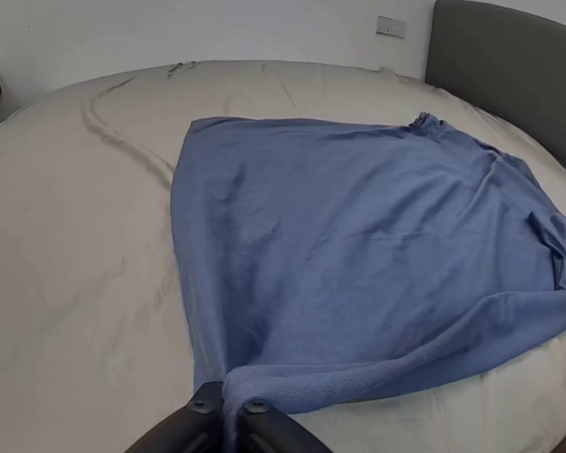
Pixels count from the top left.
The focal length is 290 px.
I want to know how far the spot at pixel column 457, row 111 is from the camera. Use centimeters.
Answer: 85.3
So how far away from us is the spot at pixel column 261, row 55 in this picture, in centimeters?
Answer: 121.6
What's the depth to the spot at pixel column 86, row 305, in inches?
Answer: 7.3
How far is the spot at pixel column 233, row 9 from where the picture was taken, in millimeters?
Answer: 1047
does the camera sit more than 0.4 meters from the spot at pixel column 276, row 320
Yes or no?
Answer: No
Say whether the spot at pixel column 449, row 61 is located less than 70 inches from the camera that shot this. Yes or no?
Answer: Yes
